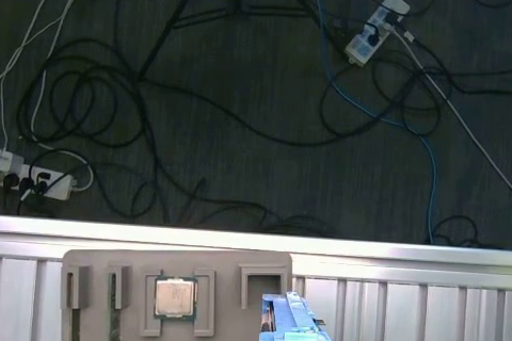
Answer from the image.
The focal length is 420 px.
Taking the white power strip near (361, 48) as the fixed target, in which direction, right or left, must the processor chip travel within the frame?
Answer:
right
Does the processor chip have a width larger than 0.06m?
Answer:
no
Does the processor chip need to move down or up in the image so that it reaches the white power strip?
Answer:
up
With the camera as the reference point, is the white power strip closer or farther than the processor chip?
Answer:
farther
